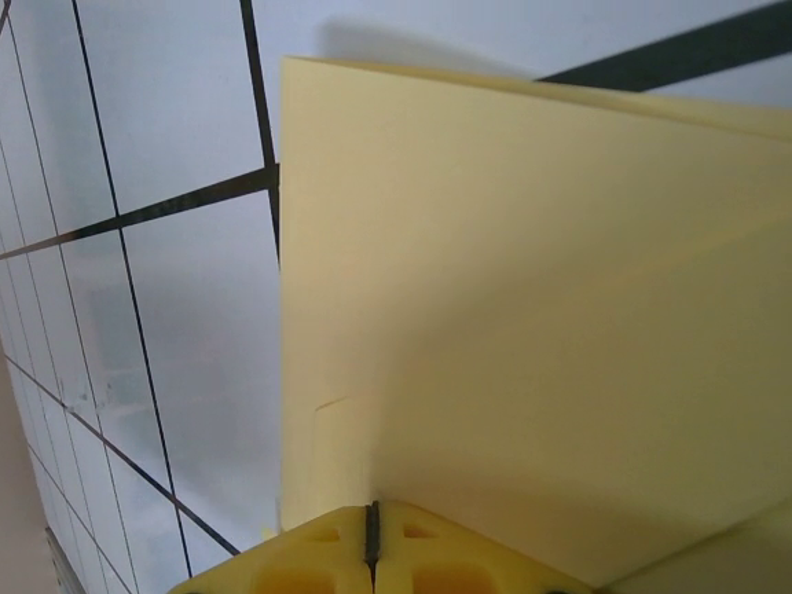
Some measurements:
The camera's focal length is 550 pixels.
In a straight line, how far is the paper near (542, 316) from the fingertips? 51 millimeters away.
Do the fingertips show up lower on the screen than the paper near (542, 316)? Yes.
